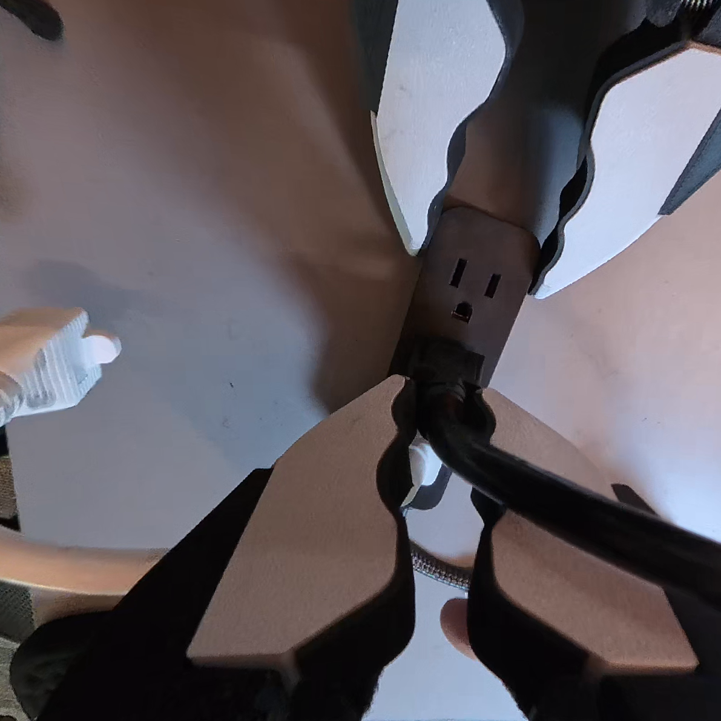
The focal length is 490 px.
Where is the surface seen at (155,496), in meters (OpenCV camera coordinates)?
(-0.097, 0.070, 0.256)

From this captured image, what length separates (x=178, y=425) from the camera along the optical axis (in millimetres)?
243

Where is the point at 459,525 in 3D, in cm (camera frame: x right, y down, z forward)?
(4.9, 8.1, 22.3)

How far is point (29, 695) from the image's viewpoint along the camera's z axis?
0.285 metres

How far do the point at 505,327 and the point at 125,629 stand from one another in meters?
0.145

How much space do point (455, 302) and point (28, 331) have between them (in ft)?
0.434

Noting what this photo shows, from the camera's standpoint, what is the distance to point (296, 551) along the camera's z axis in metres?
0.078

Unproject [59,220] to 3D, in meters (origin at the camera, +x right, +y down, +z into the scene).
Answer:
(-0.116, -0.053, 0.230)

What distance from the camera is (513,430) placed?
102 millimetres

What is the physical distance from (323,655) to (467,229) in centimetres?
14.5

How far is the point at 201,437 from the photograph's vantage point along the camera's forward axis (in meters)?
0.242

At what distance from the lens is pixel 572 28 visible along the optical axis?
0.554ft

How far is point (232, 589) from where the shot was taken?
0.239 ft

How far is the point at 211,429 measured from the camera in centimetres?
24.0

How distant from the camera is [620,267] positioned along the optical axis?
0.592ft
